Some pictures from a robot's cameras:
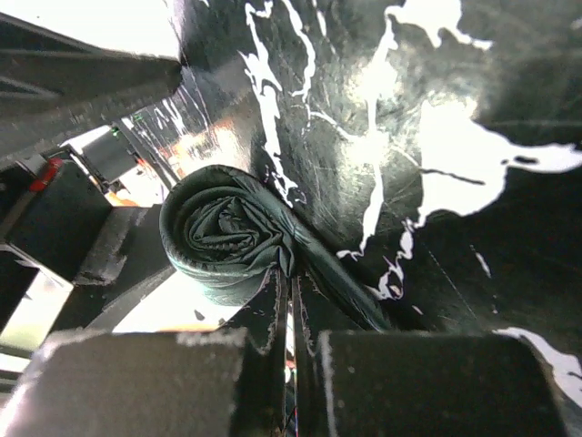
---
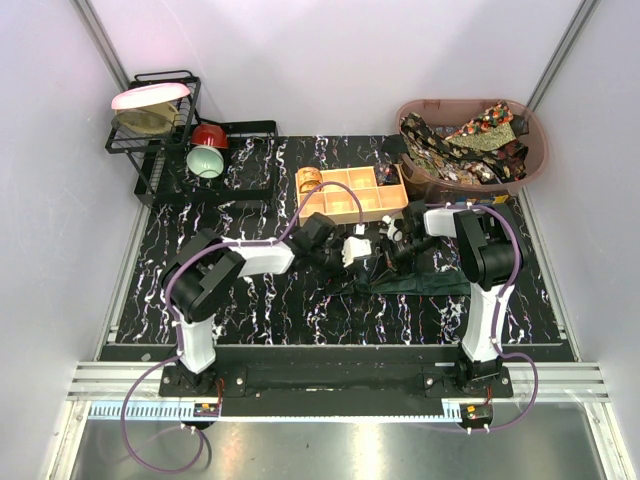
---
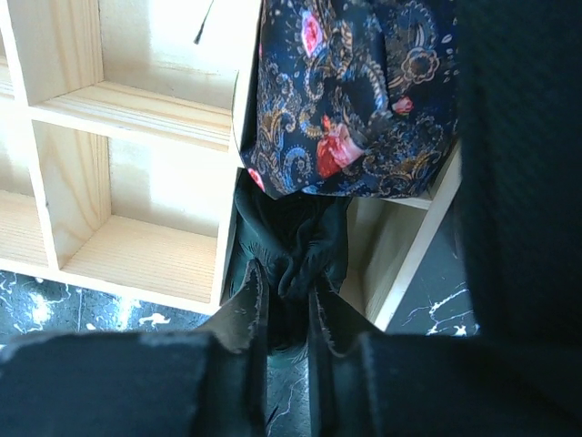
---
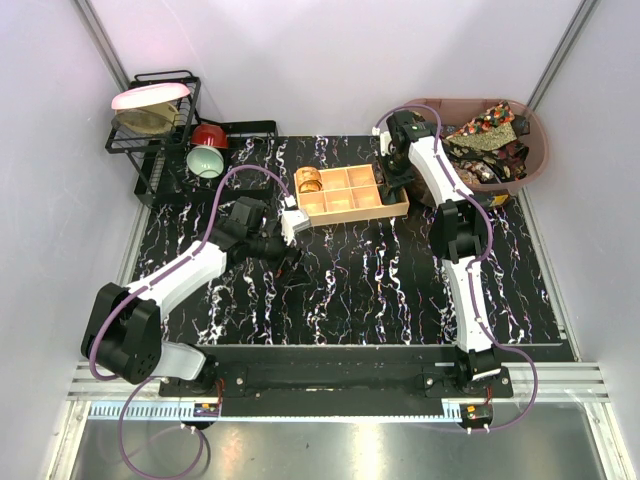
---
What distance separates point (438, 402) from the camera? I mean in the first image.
3.0 cm from the camera.

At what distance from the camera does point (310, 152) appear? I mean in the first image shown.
8.2 cm or so.

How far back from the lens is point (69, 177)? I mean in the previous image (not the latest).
Somewhere near 16.9 cm.

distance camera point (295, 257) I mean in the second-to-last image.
12.3 cm, roughly.

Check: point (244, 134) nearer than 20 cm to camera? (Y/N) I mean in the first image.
Y.

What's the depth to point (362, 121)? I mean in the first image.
Somewhere near 5.9 cm.

